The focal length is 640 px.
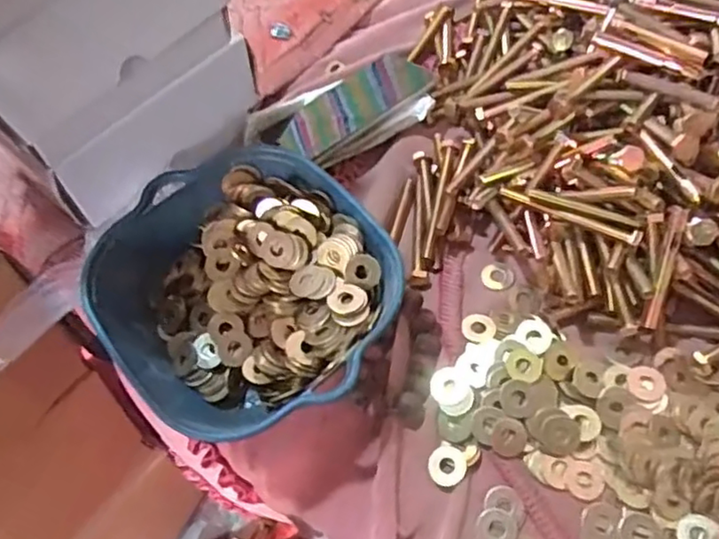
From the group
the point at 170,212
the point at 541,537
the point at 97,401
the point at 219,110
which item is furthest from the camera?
the point at 97,401

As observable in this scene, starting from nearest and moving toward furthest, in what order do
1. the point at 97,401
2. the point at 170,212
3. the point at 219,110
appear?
the point at 170,212, the point at 219,110, the point at 97,401

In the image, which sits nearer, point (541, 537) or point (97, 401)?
point (541, 537)

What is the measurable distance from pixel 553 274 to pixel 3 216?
0.431 metres

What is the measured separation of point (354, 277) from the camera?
438 millimetres

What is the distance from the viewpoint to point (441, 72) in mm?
602

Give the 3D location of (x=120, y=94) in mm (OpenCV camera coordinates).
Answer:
(-161, -117, 429)

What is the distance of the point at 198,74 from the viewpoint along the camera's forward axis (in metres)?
0.479

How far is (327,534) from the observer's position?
1.368 ft

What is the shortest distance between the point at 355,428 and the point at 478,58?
0.360m

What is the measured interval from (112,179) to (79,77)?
0.089 m

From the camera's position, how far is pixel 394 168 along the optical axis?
0.542 metres

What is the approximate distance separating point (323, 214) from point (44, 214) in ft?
0.823

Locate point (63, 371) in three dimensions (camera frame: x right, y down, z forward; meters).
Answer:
(-0.245, 0.085, 0.529)

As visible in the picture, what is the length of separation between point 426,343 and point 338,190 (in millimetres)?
127

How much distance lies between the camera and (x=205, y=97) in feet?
1.634

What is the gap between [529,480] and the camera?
41.5 centimetres

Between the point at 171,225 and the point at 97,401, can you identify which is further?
the point at 97,401

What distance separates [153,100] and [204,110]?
0.055m

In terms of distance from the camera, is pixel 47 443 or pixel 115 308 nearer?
pixel 115 308

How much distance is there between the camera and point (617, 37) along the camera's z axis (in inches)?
19.57

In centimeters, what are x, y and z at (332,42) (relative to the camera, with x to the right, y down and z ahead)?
(-2.7, -22.3, 63.2)

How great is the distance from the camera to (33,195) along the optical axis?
54.8 centimetres
